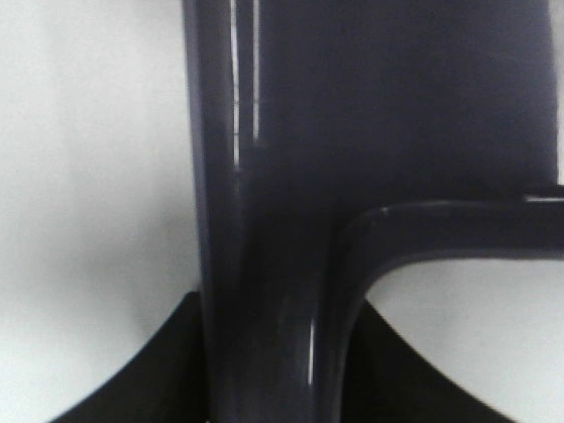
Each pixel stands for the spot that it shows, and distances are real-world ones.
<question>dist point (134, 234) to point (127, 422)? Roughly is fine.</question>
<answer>6 cm</answer>
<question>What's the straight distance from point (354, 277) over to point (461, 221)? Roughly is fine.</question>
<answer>3 cm</answer>
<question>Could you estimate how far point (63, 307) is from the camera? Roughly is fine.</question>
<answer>13 cm</answer>
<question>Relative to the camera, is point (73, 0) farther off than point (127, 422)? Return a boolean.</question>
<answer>True</answer>
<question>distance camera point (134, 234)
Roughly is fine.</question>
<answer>13 cm</answer>
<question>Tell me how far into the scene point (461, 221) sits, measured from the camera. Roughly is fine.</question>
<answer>12 cm</answer>
